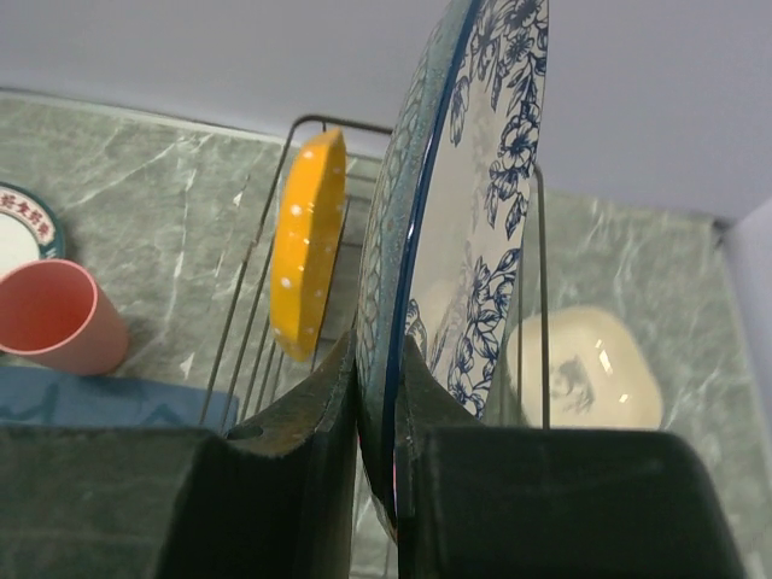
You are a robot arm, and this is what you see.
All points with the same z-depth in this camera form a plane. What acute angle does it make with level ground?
26 deg
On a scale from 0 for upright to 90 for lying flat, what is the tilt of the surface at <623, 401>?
66 deg
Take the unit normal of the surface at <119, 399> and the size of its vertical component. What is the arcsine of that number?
87 deg
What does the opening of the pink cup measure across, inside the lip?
7.2 centimeters
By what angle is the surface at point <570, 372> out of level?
1 deg
